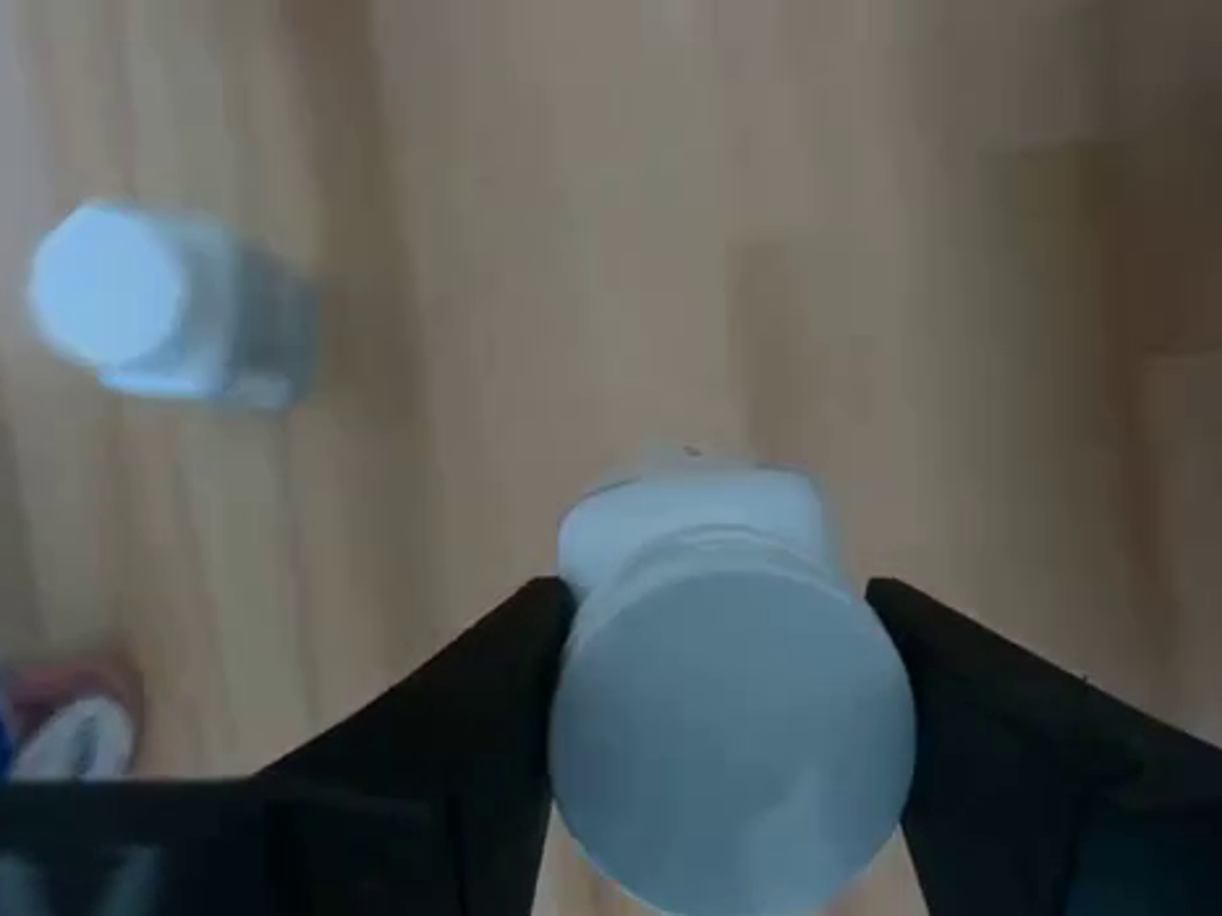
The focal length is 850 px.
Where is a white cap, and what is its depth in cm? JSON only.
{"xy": [108, 289], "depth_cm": 20.7}
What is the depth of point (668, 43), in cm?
29.3
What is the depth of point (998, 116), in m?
0.30
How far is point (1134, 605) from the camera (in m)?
0.30
